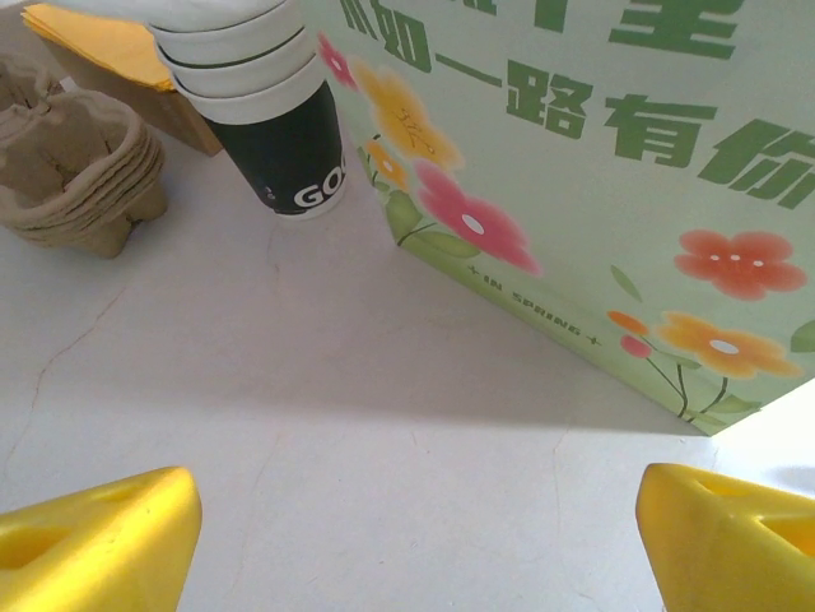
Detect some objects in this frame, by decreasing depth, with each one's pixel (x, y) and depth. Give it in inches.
yellow envelope: [125, 49], 15.2 in
cardboard box: [171, 114], 14.8 in
brown cardboard cup carrier: [82, 171], 11.9 in
black and white paper cup: [284, 139], 11.1 in
black and white paper cup: [259, 74], 9.7 in
black and white paper cup: [245, 41], 9.1 in
green floral paper bag: [632, 181], 5.2 in

